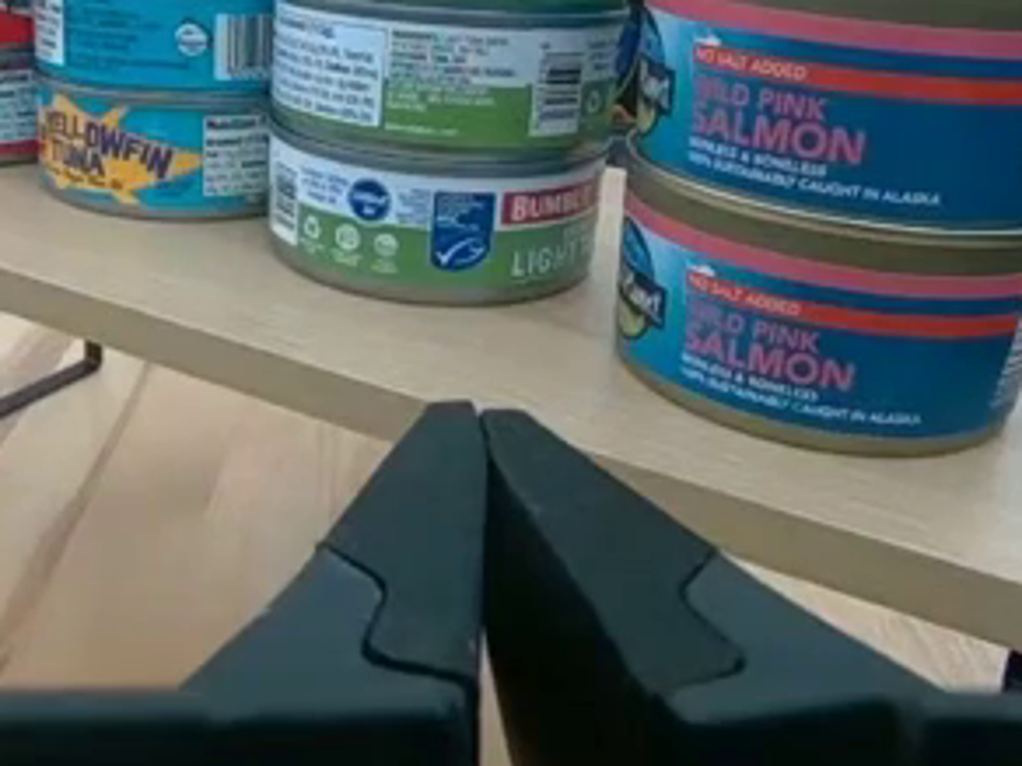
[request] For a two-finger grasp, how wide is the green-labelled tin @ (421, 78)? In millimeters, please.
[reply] 29 mm.
